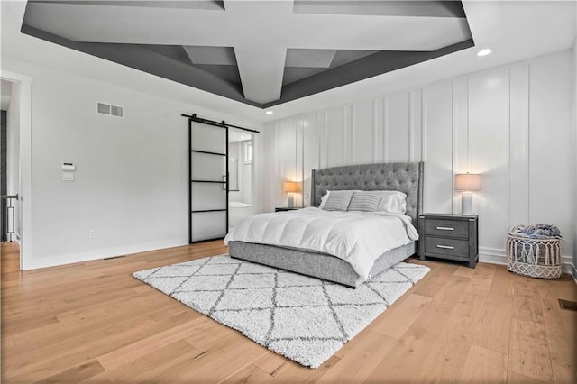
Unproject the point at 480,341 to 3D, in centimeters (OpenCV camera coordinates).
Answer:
(116, 91, 173)

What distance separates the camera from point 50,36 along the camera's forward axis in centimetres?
305

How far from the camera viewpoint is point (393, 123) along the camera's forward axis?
4.48 metres

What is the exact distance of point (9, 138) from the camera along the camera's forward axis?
216 inches

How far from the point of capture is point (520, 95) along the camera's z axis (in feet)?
11.4

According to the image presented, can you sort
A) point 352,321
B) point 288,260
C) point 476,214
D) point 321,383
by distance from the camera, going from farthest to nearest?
point 476,214, point 288,260, point 352,321, point 321,383

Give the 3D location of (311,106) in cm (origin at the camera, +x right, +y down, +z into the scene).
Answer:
(43, -158, 528)

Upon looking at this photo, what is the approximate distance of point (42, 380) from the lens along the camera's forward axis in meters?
1.39

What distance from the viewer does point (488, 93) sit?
368 cm

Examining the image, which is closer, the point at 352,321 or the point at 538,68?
the point at 352,321

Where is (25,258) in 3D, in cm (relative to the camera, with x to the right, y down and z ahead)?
(-314, 79, 341)

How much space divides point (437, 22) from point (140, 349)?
3784mm

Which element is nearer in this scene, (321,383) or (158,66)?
(321,383)

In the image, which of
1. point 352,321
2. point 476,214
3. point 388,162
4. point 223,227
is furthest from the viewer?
point 223,227

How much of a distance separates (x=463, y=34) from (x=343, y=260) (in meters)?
2.76

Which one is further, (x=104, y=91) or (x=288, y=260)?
(x=104, y=91)

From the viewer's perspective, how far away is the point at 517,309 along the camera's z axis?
2.20 m

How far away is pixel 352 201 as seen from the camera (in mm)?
4348

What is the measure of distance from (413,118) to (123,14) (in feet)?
12.7

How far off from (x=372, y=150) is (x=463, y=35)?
77.7 inches

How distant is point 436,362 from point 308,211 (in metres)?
2.81

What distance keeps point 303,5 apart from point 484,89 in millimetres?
2613

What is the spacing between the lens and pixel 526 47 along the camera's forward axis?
3141 mm
